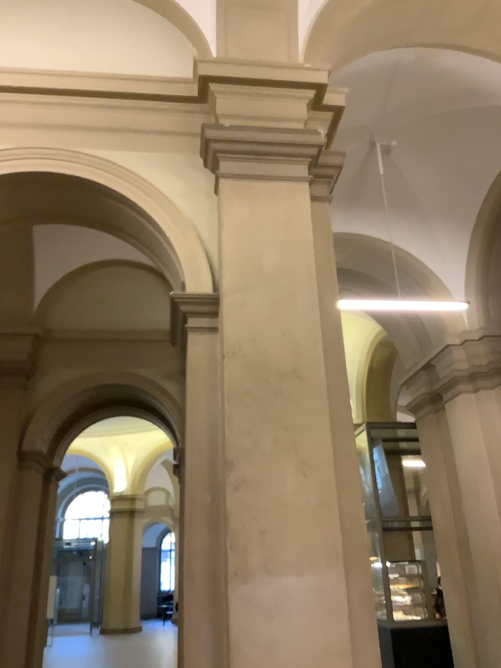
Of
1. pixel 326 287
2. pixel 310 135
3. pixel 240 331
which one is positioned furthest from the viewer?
pixel 310 135

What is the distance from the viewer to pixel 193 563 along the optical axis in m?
2.77

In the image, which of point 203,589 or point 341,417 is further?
point 341,417

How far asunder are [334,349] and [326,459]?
0.64m

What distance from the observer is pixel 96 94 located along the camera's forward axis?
11.8ft

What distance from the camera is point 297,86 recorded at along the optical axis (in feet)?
12.0

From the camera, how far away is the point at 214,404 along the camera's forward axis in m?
2.90

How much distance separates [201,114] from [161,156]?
40 cm

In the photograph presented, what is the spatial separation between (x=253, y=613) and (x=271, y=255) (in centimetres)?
181

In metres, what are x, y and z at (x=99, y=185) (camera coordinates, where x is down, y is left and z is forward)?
(-0.87, 0.93, 3.46)

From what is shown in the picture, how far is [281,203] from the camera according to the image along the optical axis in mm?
3332

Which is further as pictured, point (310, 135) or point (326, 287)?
point (310, 135)

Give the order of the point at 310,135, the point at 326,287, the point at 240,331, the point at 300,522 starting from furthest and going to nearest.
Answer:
the point at 310,135 > the point at 326,287 > the point at 240,331 > the point at 300,522

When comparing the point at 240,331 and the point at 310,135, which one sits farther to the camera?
the point at 310,135

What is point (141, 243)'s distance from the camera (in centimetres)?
370

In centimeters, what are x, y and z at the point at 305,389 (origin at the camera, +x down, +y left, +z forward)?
(32, -29, 288)

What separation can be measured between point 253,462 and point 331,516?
0.45 metres

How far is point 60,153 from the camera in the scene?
351 cm

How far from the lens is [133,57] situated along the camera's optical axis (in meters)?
3.90

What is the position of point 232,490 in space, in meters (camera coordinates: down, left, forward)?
(0.79, 0.08, 2.72)

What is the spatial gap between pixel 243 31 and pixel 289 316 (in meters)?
2.09

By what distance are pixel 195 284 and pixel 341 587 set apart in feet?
5.70

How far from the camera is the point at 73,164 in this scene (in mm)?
3471
